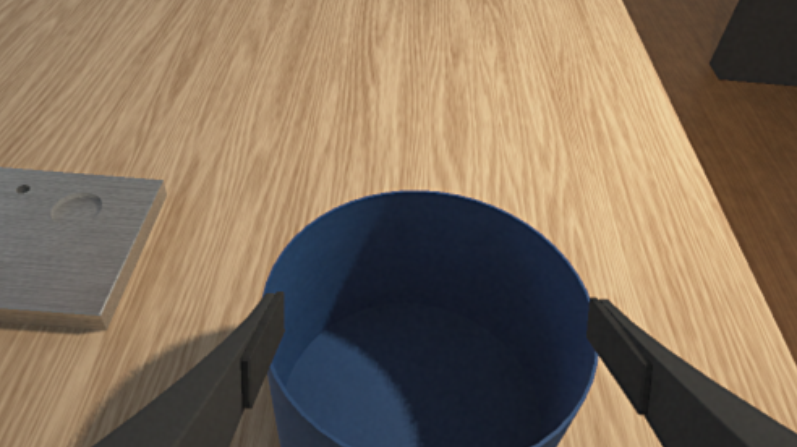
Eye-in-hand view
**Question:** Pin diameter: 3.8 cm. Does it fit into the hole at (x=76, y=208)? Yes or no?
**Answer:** no

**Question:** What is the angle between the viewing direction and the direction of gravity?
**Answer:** about 44°

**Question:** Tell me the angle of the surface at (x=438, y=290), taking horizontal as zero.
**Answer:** about 88°

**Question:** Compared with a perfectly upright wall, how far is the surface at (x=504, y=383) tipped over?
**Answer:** about 90°

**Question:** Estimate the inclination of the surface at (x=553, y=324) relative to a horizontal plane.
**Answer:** about 89°

